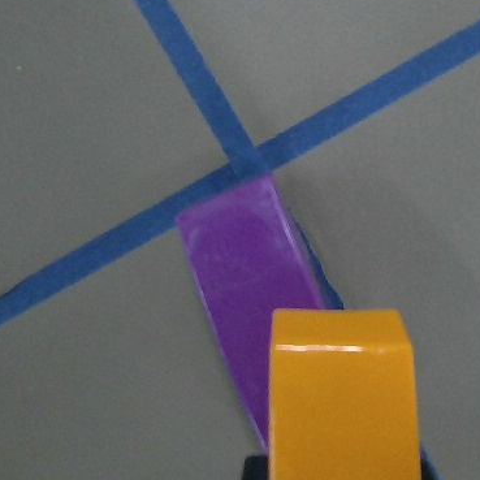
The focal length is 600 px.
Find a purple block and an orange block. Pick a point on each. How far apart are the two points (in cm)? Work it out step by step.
Purple block: pixel (241, 238), depth ≈ 17.5 cm
Orange block: pixel (342, 388), depth ≈ 12.6 cm
Difference across the image ≈ 3.6 cm
Depth difference = 17.5 - 12.6 = 4.9 cm
Total distance = √(difference across the image² + depth difference²) = √(3.6² + 4.9²) = 6.1 cm
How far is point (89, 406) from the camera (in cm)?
20.9
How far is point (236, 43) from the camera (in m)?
0.205
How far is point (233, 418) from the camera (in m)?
0.208
